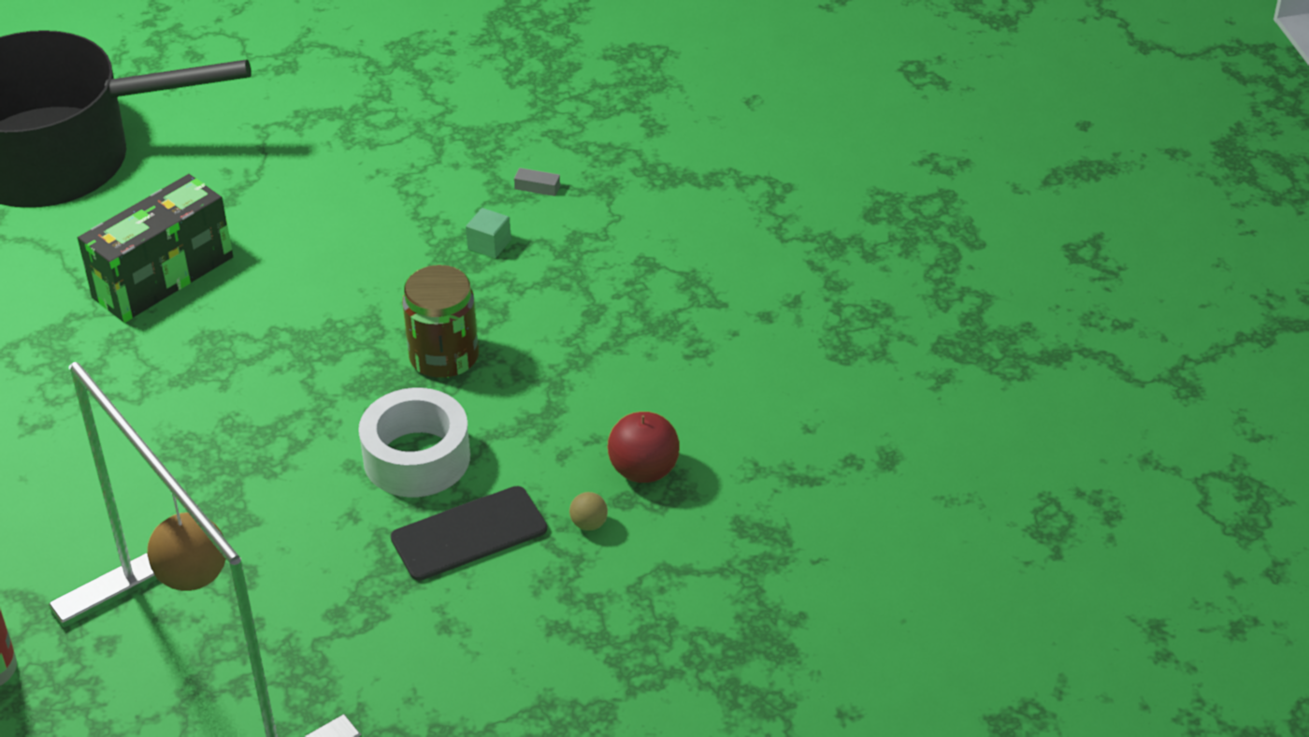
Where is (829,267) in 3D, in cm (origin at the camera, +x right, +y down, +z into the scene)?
(19.9, -11.5, 256.6)

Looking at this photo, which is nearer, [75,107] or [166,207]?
[166,207]

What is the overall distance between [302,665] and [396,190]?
2.349 feet

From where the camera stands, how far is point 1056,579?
222.6cm

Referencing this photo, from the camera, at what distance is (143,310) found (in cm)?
252.0

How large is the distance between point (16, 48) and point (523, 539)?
966mm

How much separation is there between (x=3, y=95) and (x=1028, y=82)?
1264 mm

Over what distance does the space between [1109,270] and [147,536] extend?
110.1cm

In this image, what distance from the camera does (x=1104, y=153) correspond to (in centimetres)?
271.0

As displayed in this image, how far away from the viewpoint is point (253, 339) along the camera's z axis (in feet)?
8.16

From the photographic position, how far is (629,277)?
2.56 m

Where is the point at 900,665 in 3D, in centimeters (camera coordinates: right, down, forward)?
(23.5, 28.3, 215.0)

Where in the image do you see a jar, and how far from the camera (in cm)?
[440,321], 237.8 cm

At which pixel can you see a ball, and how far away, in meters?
(588, 511), 2.251 meters

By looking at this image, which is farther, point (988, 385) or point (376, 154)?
point (376, 154)

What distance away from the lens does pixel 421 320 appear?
7.810 ft

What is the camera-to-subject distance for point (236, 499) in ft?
7.59

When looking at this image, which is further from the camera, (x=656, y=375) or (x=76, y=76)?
(x=76, y=76)

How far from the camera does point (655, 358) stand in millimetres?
2459
